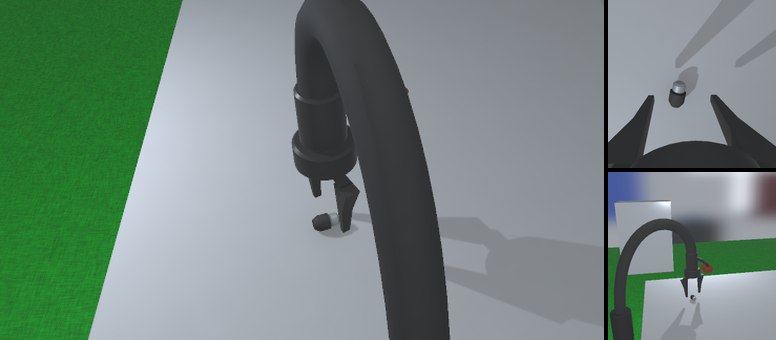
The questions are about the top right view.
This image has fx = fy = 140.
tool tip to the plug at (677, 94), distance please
13 millimetres.

